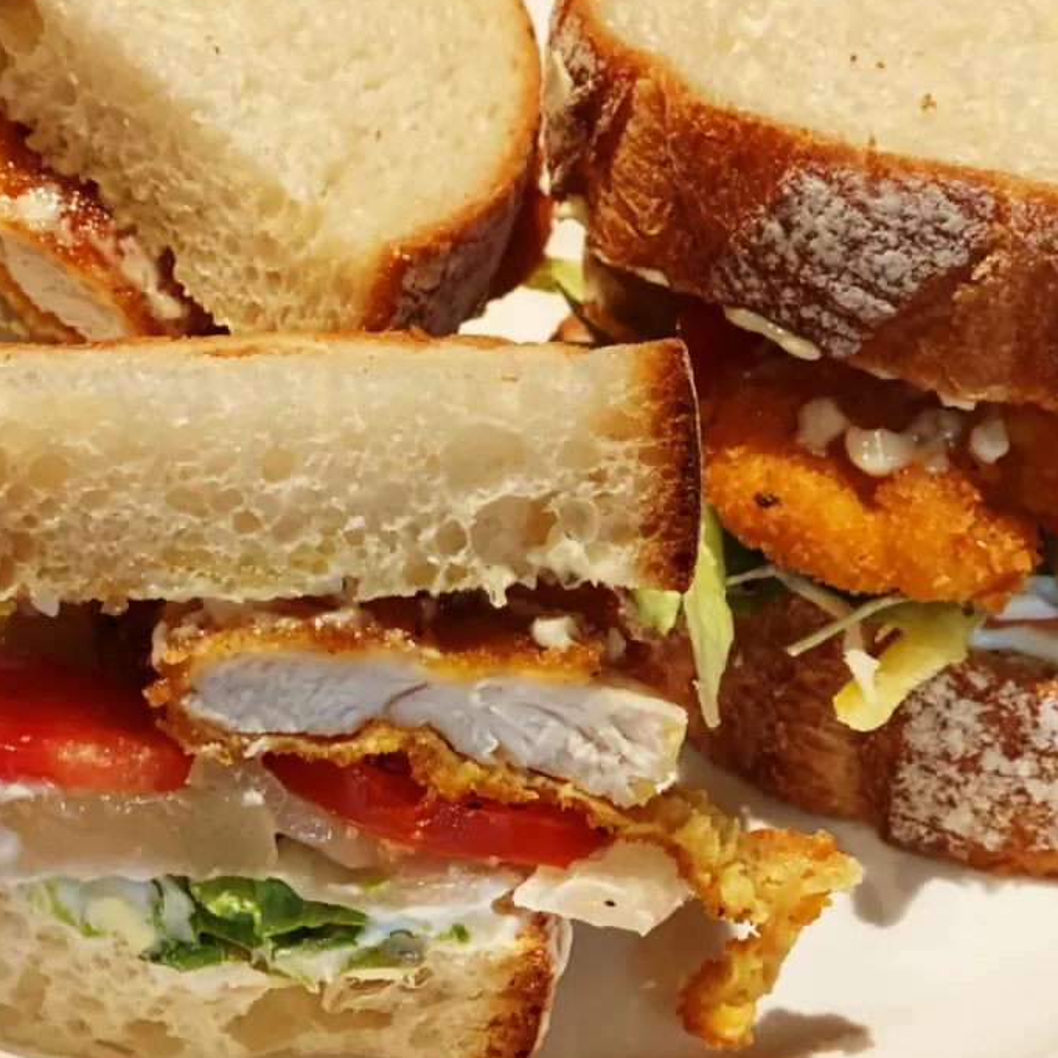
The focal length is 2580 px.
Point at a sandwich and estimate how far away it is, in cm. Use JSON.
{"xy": [970, 331], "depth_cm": 30.6}
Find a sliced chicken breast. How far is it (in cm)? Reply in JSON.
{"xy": [424, 692], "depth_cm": 27.0}
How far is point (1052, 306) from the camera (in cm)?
30.4
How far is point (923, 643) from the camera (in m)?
0.319
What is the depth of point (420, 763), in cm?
27.3
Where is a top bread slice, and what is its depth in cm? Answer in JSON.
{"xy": [274, 469], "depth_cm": 25.6}
